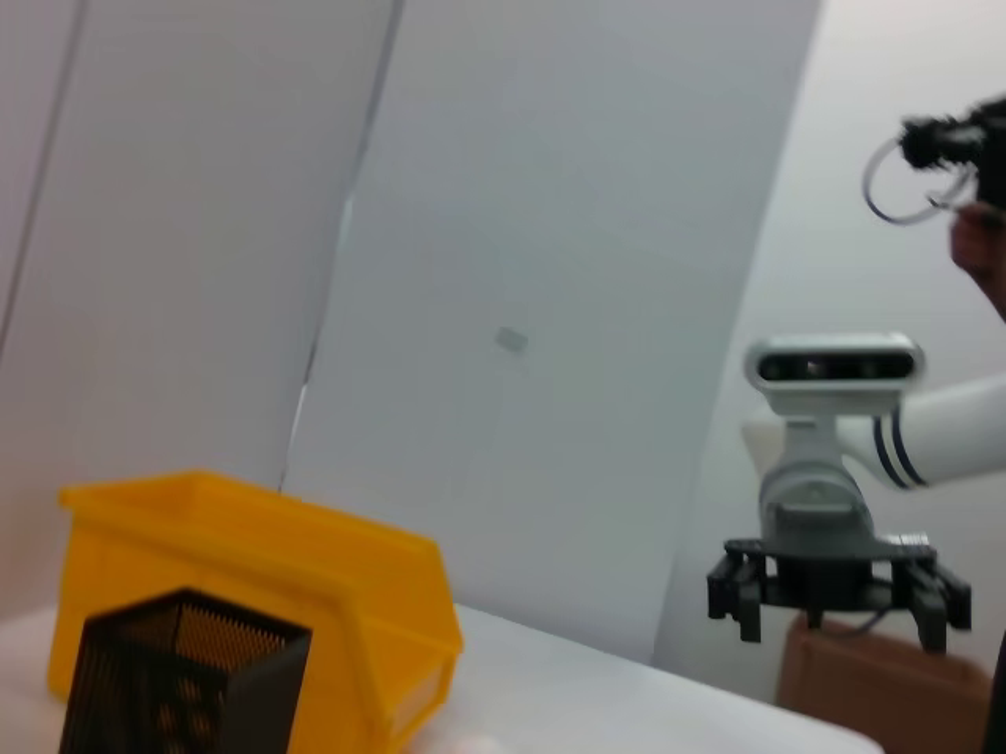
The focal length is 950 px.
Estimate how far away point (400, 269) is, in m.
1.002
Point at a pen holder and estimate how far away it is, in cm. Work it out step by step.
Position in the image: (175, 677)
Opposite edges: (74, 672), (304, 672)
Size in the image = 304 - 74 = 230 px
True size: about 9.8 cm
Depth = focal length * true size / size in the image = 950 * 9.8 / 230 = 40.5 cm
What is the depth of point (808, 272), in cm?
262.6
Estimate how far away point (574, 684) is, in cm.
78.4
